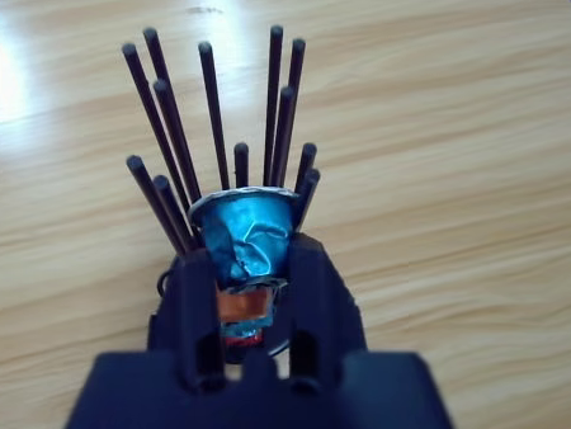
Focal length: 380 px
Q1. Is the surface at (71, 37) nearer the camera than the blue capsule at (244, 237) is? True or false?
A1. False.

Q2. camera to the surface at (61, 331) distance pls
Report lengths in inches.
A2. 10.0 inches.

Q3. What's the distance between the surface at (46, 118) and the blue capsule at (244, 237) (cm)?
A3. 31.0 centimetres.

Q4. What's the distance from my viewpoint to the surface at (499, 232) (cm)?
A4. 31.2 centimetres.

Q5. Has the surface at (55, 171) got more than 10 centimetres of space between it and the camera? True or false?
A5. True.

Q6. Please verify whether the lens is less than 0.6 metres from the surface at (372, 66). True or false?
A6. True.

